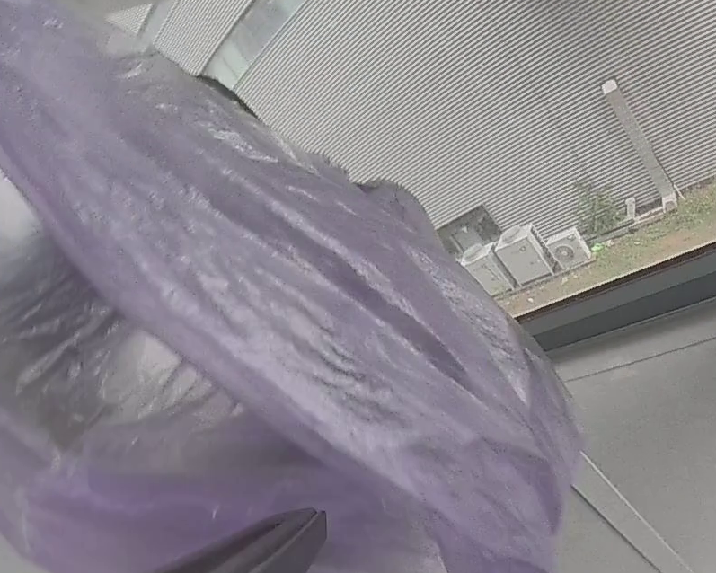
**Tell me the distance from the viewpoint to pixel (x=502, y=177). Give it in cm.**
Around 83.0cm.

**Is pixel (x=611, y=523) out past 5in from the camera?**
Yes.

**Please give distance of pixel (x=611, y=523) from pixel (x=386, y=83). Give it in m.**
Just about 0.799m.

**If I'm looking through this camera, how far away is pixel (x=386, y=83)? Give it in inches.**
About 33.4in.

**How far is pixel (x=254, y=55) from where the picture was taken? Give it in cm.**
Estimated at 97.0cm.

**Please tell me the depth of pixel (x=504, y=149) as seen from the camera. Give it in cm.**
Pixel (x=504, y=149) sits about 79.6cm away.

